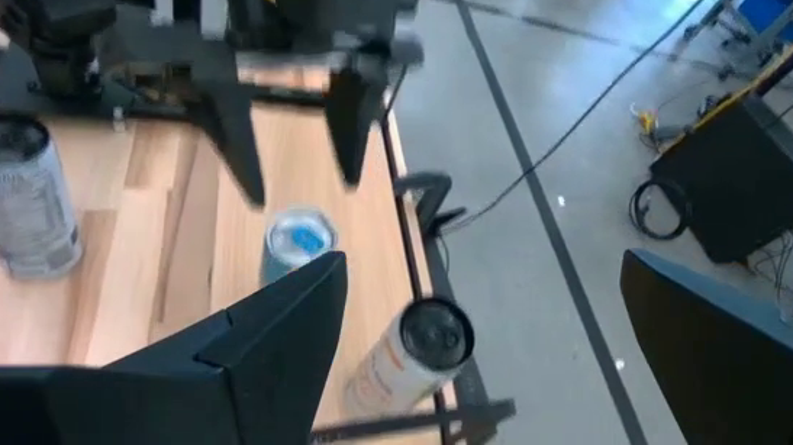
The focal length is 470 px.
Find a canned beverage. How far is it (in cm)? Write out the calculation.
Location: (299, 232)
Opposite edges: (262, 254), (326, 220)
Span in the image = √((326 - 262)² + (254 - 220)²) = 72 px
Physical span ≈ 5.1 cm
Depth = focal length × physical span / span in the image = 470 × 5.1 / 72 = 33.3 cm
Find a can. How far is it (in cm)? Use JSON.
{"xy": [35, 239], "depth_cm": 37.7}
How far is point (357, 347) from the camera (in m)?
0.448
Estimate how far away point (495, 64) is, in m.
2.603
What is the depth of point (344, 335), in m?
0.450
